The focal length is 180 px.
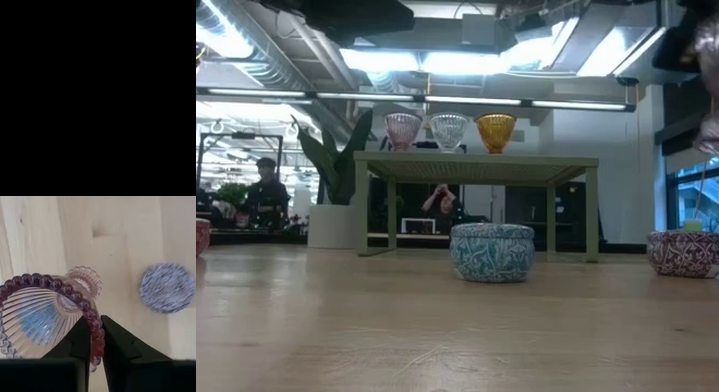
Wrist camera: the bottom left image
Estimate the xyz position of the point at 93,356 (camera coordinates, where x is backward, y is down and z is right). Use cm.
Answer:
(-8.8, 3.1, -0.2)

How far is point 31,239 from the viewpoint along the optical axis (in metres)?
0.261

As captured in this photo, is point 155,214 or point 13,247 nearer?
point 155,214

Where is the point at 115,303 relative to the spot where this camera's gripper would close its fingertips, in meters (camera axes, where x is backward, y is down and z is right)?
(-0.147, -0.004, 0.024)

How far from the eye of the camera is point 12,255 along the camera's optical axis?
0.267 metres

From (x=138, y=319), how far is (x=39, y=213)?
0.211 meters

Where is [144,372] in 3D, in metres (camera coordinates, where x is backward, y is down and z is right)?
(-0.049, 0.021, 0.012)

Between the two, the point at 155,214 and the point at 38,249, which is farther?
the point at 38,249

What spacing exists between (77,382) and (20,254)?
0.872ft

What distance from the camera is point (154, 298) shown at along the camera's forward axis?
0.682ft

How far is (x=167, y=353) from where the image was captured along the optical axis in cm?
25.6

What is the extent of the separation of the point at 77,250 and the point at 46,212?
74mm

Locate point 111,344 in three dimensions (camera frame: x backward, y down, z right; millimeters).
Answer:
(-76, 21, 6)

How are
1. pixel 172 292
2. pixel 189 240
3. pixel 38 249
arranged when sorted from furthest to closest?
pixel 38 249 → pixel 189 240 → pixel 172 292

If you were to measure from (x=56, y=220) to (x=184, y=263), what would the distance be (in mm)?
186

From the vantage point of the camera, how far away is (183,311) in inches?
9.74

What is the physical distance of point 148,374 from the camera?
46 millimetres

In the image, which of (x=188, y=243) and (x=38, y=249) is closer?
(x=188, y=243)

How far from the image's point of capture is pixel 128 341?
0.238 ft

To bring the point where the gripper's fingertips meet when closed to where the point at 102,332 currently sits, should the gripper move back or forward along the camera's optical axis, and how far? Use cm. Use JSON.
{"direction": "back", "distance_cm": 2.3}

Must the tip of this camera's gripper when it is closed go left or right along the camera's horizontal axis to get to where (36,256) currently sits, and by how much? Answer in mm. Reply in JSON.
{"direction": "left", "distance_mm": 94}

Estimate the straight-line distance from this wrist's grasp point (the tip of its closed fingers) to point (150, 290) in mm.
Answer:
119

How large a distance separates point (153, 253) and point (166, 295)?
6.7 cm

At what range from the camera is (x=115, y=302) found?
10.09 inches

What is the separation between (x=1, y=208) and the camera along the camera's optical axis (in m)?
0.261

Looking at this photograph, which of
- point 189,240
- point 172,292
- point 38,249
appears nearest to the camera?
point 172,292

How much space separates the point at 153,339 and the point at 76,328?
19.9cm
